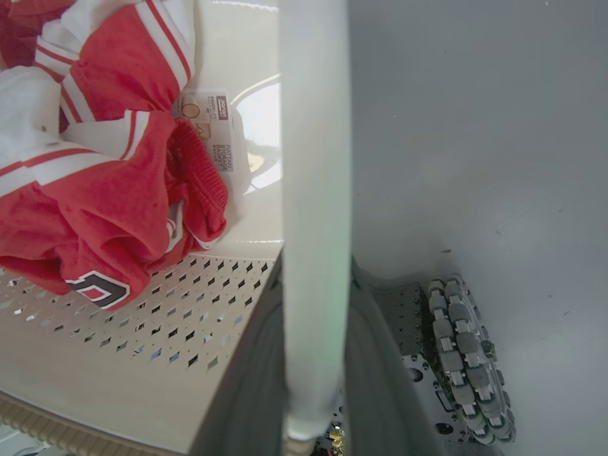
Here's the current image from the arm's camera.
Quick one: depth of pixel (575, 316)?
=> Approximately 456 millimeters.
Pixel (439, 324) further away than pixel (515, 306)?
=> No.
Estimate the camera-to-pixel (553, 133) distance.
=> Approximately 360 millimeters.
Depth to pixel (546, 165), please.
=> Approximately 379 millimeters.
